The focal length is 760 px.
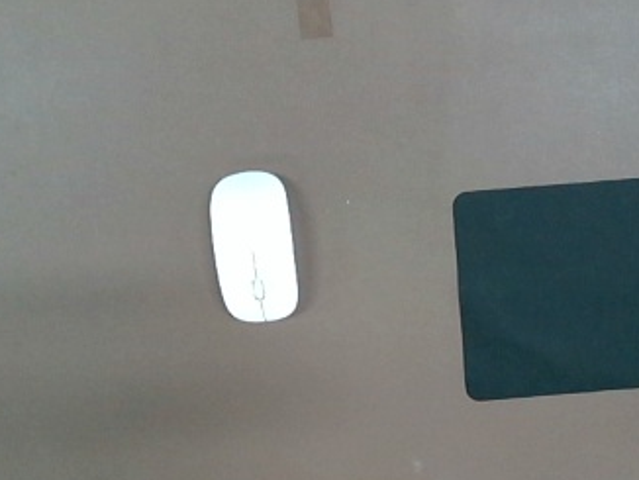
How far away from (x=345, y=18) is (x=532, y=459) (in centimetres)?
36.7

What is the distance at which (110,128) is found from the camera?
1.896 feet

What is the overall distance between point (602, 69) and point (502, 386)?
0.823 feet

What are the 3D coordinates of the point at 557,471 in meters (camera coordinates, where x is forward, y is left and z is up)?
(0.584, -0.188, -0.183)

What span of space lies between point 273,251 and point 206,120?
109 millimetres

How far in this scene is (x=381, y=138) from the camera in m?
0.56

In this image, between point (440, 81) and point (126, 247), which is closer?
point (440, 81)

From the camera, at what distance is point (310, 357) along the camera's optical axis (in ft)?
1.93

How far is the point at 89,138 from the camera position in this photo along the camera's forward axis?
58.0cm

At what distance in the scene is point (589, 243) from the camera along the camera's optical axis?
0.56 m

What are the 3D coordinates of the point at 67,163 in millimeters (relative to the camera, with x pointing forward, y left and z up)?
(584, 186, 57)

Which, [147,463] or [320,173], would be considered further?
[147,463]

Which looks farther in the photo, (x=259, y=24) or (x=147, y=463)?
(x=147, y=463)

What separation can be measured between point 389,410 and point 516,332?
11.6 centimetres

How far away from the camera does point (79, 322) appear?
1.965 feet

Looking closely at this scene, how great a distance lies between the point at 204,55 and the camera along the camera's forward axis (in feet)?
1.85

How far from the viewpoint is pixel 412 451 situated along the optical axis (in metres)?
0.59

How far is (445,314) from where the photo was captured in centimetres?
57.5

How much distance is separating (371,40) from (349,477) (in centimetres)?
33.6

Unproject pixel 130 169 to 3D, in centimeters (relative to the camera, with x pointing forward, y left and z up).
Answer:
(58.1, 14.0, 5.3)

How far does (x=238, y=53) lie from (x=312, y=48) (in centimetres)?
5.5
